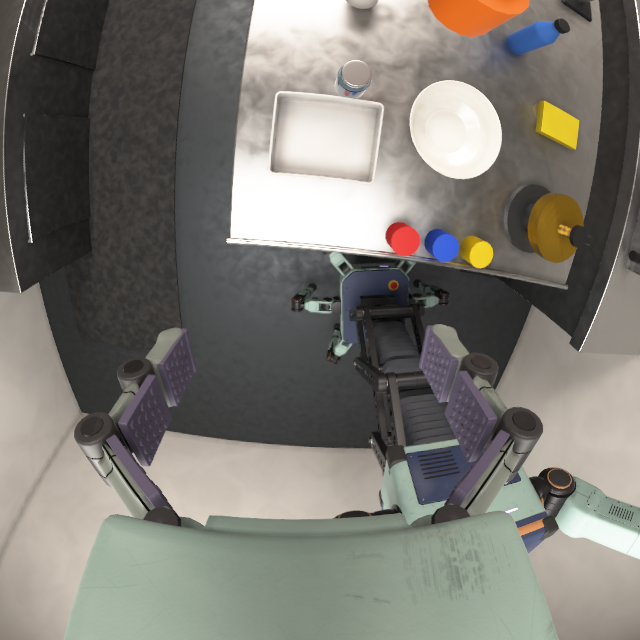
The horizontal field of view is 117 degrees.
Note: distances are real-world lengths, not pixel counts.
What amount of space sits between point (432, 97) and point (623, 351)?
1.251 metres

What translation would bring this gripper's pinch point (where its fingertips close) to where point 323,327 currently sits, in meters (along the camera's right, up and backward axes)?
(0.026, -0.031, -1.666)

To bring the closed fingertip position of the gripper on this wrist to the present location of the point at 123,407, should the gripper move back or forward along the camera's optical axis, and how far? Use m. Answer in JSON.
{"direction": "back", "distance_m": 0.052}

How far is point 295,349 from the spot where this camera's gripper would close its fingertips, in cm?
174.4

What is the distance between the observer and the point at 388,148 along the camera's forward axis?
614mm

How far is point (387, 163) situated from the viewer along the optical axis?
2.067 feet

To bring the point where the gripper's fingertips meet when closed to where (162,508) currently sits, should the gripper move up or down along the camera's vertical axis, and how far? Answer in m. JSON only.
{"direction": "down", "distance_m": 0.024}

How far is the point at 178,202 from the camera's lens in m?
1.435

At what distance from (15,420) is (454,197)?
2618 millimetres

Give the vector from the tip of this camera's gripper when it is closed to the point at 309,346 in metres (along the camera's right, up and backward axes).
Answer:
(-0.057, -0.145, -1.723)

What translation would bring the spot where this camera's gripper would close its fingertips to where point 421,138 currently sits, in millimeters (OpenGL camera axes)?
(229, 412, -449)

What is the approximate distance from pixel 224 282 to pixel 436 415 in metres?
1.304

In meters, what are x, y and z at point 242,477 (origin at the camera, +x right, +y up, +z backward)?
(-0.541, -1.099, -1.962)

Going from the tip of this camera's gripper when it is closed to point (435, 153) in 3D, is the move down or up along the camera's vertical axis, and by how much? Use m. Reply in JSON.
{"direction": "up", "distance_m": 0.387}

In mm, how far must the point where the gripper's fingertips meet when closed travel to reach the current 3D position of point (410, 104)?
680

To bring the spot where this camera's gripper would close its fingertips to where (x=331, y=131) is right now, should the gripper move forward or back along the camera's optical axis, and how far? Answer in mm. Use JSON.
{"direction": "forward", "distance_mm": 449}

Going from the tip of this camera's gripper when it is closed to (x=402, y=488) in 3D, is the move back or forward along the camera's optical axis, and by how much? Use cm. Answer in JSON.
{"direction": "forward", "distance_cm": 37.5}

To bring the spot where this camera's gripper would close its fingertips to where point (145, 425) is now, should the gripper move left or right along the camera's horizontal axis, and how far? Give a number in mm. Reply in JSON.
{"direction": "left", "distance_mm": 52}

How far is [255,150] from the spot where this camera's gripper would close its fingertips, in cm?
62.0

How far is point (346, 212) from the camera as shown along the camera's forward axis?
0.682 meters
